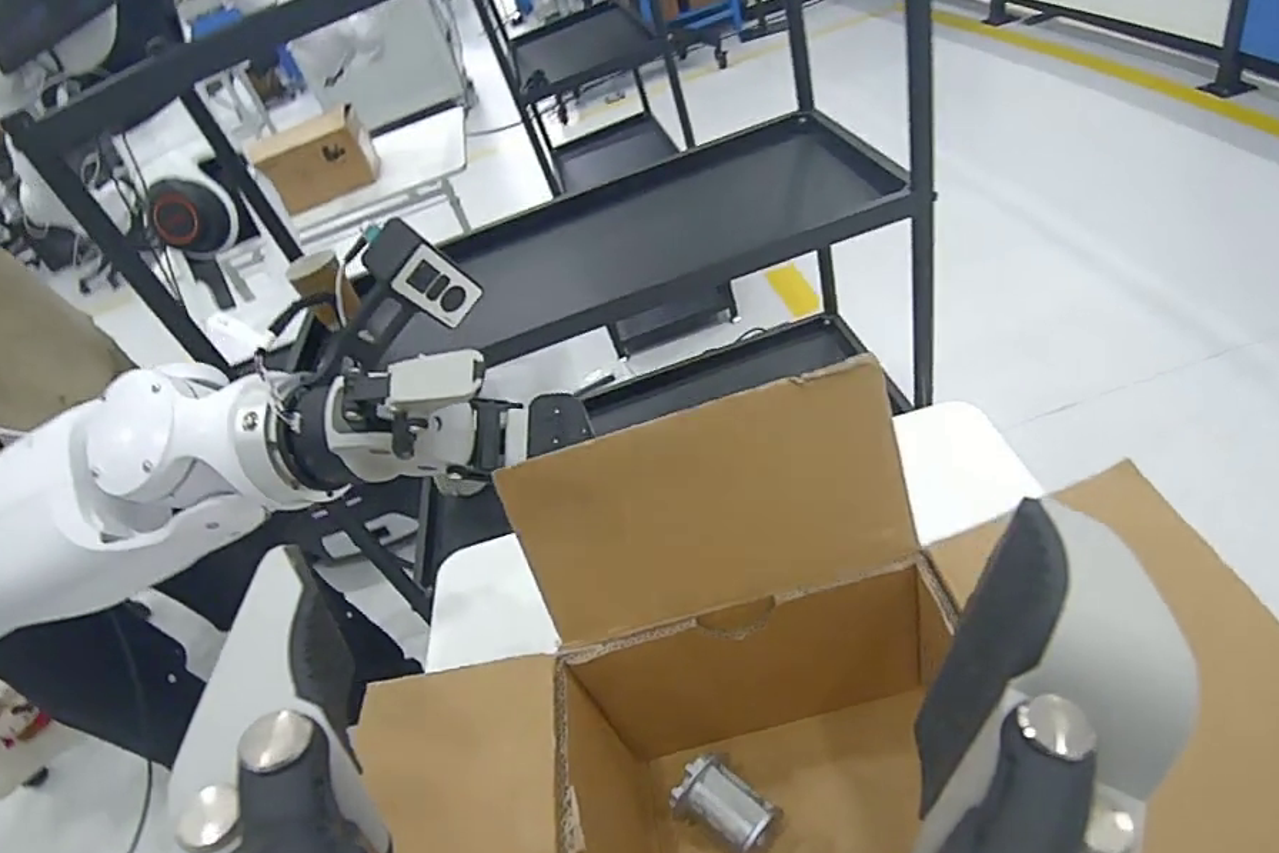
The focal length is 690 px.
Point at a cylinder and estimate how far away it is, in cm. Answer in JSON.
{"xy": [725, 809], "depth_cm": 44.4}
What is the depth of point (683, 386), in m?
1.001
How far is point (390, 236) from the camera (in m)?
0.370
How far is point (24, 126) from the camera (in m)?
0.496
